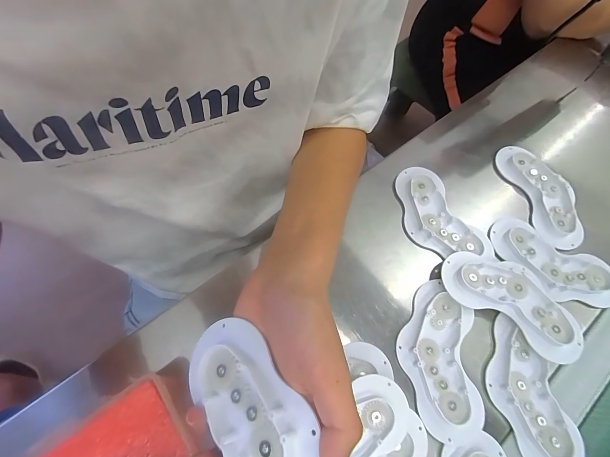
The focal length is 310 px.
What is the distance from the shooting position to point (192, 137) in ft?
0.87

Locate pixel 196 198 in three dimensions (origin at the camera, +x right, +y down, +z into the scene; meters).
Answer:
(-0.117, -0.032, 0.334)

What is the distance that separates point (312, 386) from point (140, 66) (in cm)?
20.6

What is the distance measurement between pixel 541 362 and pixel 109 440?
389 millimetres

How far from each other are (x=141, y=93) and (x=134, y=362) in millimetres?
401

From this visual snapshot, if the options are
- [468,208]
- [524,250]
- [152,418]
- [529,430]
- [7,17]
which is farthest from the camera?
[468,208]

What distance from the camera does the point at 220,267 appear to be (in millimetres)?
430

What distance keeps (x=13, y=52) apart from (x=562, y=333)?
480mm

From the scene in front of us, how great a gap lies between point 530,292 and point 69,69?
1.428 feet

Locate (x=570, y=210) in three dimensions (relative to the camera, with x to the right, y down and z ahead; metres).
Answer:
(0.323, -0.022, 0.377)

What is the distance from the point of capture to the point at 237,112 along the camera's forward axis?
261 mm

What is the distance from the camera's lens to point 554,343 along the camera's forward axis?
1.005 feet

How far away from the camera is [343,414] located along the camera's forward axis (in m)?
0.16

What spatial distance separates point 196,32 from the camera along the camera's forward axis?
0.18m

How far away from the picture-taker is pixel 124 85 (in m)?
0.19

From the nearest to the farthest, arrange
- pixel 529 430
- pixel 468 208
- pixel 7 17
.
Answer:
pixel 7 17
pixel 529 430
pixel 468 208

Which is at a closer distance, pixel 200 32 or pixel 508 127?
pixel 200 32

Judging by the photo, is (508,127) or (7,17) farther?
(508,127)

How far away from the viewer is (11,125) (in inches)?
7.45

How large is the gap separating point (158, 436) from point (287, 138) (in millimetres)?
272

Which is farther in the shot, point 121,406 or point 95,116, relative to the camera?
point 121,406

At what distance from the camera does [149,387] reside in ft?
0.78

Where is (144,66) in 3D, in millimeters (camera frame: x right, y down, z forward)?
(-94, -96, 183)
